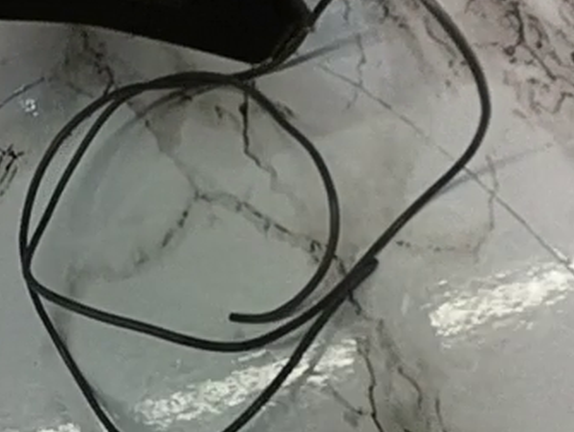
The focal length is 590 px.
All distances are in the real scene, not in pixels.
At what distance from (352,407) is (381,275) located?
2.8cm

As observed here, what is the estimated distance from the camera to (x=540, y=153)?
12.5cm

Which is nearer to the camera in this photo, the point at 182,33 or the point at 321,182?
the point at 182,33

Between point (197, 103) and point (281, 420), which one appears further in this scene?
point (197, 103)

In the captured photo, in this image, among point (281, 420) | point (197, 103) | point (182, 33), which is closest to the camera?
point (182, 33)

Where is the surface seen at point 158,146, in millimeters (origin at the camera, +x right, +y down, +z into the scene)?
(-31, -17, 142)

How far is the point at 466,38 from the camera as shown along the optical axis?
0.134m

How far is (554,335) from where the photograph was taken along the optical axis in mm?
116

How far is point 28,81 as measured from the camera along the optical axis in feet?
0.508

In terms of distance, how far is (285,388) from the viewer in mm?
123

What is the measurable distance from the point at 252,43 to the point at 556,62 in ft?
0.260

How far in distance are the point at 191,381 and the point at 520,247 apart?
7.8cm

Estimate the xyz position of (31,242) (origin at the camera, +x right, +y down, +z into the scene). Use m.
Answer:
(-0.066, 0.006, 0.143)

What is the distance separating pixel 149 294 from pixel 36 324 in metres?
0.032

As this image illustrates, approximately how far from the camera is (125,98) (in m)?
0.147

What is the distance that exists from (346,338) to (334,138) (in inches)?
1.75

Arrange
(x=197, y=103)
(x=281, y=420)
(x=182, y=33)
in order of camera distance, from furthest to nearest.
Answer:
(x=197, y=103), (x=281, y=420), (x=182, y=33)

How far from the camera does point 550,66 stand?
5.07 inches

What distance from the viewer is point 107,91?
148 mm

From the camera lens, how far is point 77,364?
133 millimetres

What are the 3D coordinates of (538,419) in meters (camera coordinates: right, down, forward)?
(0.054, 0.040, 0.112)
